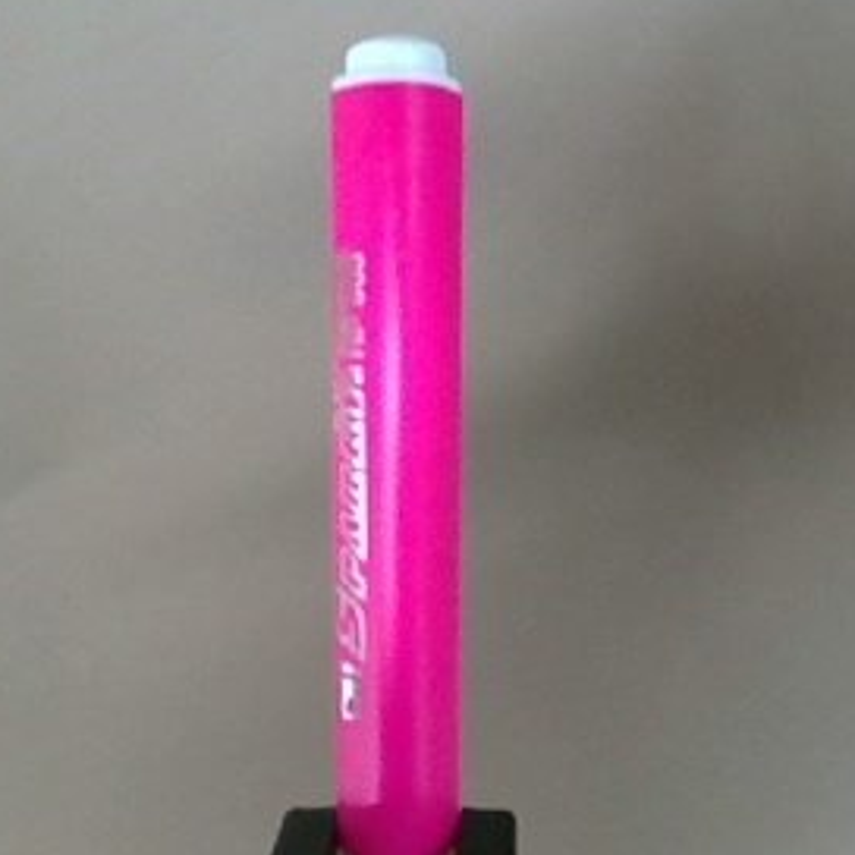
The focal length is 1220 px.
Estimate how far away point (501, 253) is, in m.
0.334
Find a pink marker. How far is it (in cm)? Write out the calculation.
Pixel: (394, 102)
Opposite edges: (334, 454), (457, 454)
Apparent span = 457 - 334 = 123 px
True span ≈ 1.4 cm
Depth = focal length × true span / apparent span = 1220 × 1.4 / 123 = 13.9 cm
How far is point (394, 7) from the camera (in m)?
0.311
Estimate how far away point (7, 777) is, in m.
0.421
